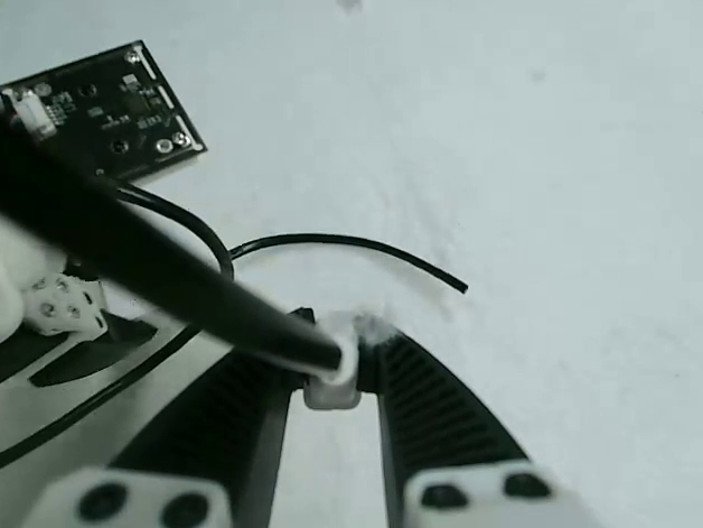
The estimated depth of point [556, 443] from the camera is 21.6 cm.
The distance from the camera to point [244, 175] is 28.1 cm.
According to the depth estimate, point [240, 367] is 11.1 cm from the camera.
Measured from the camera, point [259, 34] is 32.1 cm away.
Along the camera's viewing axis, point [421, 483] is 7.8 cm out.
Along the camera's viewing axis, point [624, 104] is 27.6 cm out.
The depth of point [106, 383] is 24.5 cm.
